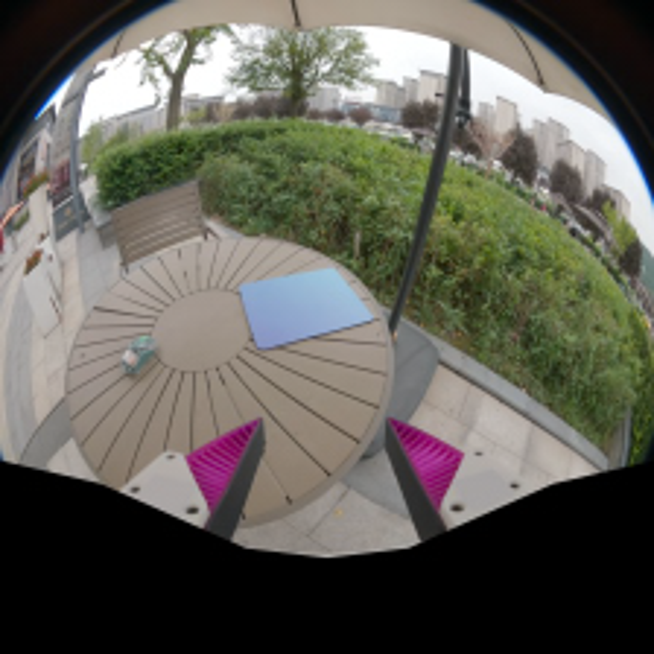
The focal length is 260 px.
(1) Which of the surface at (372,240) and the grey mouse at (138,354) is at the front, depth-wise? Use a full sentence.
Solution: Comparing how far the surface at (372,240) and the grey mouse at (138,354) are from the camera, the nearer is the grey mouse at (138,354).
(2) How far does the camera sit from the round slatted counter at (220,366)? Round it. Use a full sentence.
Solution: From where the picture was taken, the round slatted counter at (220,366) is about 43 centimeters away.
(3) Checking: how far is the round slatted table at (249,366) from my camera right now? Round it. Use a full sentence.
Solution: From the lens, the round slatted table at (249,366) is about 44 centimeters away.
